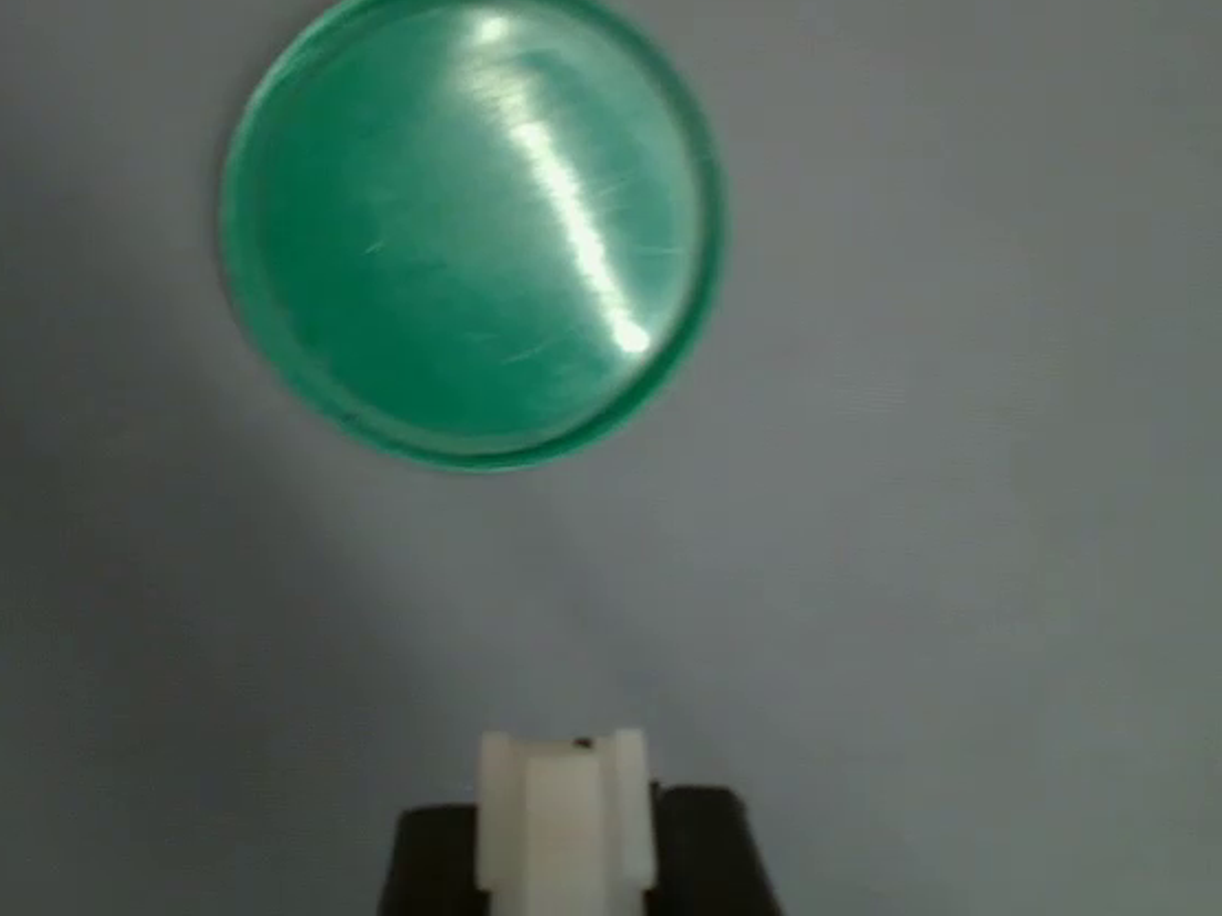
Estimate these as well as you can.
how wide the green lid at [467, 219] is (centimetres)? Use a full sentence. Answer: Side to side, the width of the green lid at [467, 219] is about 9.0 cm.
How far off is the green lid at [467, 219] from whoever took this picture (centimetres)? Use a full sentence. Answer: In this image, the depth of the green lid at [467, 219] is roughly 24.1 cm.
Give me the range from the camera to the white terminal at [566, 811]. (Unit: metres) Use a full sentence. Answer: The camera sees the white terminal at [566, 811] at a depth of 0.106 m.
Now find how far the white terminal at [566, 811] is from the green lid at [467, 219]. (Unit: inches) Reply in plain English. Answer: Straight-line distance, the green lid at [467, 219] to the white terminal at [566, 811]: 5.9 in.
